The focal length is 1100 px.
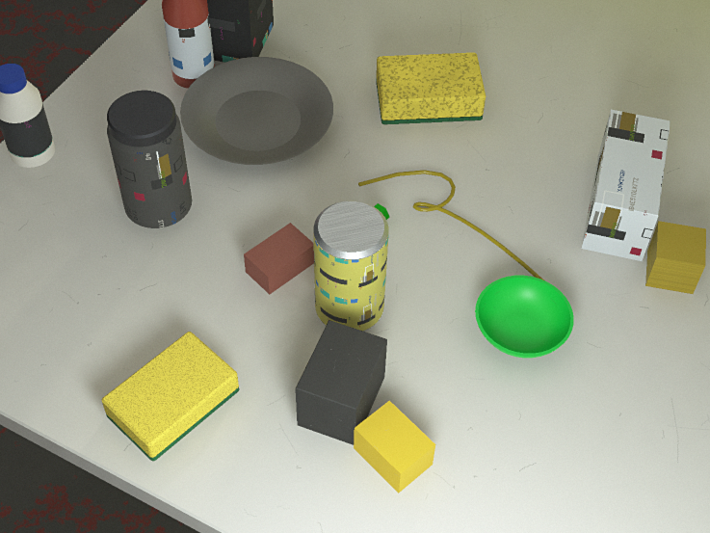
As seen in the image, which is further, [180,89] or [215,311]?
[180,89]

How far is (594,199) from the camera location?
1.052 m

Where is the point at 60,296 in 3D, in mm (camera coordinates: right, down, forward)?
(-283, 29, 1057)

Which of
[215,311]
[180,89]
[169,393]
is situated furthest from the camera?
[180,89]

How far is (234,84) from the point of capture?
1226 mm

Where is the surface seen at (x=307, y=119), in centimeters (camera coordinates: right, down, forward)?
(-5.1, -15.9, 119.6)

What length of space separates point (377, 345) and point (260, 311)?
0.149 m

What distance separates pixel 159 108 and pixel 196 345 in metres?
0.225

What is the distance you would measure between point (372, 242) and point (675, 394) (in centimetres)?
31.5

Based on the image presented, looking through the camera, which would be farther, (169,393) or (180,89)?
(180,89)

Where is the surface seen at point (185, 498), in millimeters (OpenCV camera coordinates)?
(-144, 197, 932)

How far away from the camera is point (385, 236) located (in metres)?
0.955

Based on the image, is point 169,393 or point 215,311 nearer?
point 169,393

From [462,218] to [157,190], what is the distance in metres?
0.307

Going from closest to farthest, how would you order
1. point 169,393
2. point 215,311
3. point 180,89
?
point 169,393 < point 215,311 < point 180,89

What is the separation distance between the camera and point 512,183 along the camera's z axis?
1.155 metres

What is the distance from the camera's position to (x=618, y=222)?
1.058 m

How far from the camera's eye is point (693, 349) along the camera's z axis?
3.386 feet

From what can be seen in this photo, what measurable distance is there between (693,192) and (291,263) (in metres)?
0.434

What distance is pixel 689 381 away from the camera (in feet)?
3.316

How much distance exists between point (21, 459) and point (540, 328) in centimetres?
123.2

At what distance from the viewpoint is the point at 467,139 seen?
3.914 feet

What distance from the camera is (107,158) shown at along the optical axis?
1.167 metres
